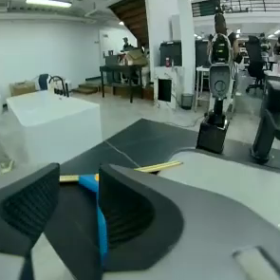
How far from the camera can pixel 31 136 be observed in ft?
2.936

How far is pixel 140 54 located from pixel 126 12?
1.665 meters

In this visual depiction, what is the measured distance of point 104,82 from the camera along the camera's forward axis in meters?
4.132

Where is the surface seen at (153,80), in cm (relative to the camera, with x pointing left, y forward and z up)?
(-37.7, 337.9, 136.4)

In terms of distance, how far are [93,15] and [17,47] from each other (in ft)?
9.163

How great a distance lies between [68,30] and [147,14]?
2.865 m

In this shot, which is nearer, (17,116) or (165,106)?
(17,116)

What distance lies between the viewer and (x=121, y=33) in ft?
16.643

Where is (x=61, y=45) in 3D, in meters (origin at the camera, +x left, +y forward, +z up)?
(2.429, 3.529, 3.065)

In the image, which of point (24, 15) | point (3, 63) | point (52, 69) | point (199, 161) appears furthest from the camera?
point (52, 69)

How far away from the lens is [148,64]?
3.588m

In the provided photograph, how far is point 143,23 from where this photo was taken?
3.804 metres

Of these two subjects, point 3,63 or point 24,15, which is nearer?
point 24,15

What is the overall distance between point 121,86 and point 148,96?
74.9 cm

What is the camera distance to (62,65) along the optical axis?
384.5 centimetres

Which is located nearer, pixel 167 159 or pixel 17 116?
pixel 167 159

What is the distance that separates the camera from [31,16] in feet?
6.998

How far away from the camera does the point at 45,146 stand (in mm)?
1040

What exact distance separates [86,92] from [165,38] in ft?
9.236

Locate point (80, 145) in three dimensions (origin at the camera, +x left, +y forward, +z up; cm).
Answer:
(55.7, 135.1, -7.5)

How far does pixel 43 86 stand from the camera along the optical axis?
9.498 feet

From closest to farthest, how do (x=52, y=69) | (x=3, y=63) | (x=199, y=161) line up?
1. (x=199, y=161)
2. (x=3, y=63)
3. (x=52, y=69)

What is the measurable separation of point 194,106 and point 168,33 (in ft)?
7.483
